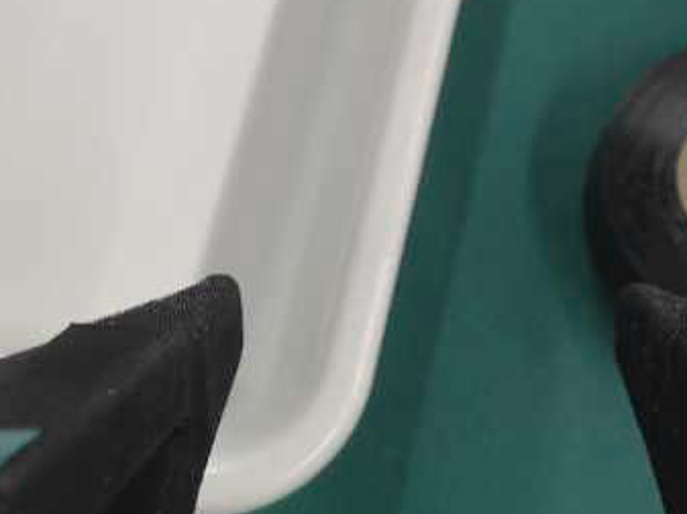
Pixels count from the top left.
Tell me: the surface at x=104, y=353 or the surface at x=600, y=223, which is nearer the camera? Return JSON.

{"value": "surface at x=104, y=353"}

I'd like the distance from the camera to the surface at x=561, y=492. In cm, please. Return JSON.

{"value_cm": 26.9}

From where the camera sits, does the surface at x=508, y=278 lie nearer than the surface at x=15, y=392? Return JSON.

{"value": false}

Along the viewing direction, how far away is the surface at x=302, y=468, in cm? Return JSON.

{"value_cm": 22.7}

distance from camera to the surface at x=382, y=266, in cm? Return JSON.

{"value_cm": 24.0}

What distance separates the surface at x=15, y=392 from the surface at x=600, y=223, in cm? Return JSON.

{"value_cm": 18.4}

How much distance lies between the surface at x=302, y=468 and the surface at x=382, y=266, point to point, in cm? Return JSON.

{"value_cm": 4.0}

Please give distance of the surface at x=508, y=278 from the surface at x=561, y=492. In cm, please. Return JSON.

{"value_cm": 4.7}

